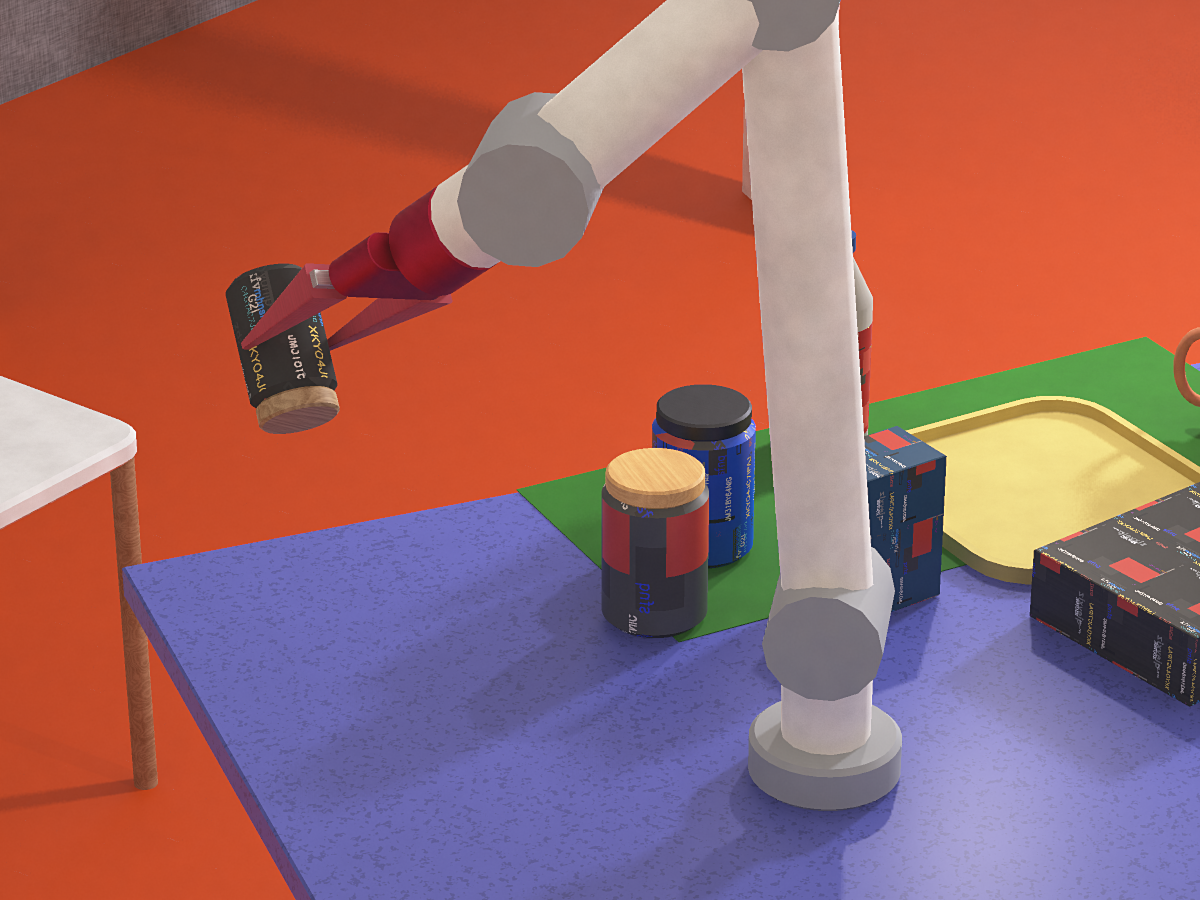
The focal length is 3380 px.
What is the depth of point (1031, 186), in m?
5.55
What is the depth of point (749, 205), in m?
5.48
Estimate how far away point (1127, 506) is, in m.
2.79
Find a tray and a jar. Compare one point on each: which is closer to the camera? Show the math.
Tray: pixel (1043, 477), depth: about 283.9 cm
Jar: pixel (284, 359), depth: about 232.4 cm
Comparison: 232.4 < 283.9
Closer to the camera: jar
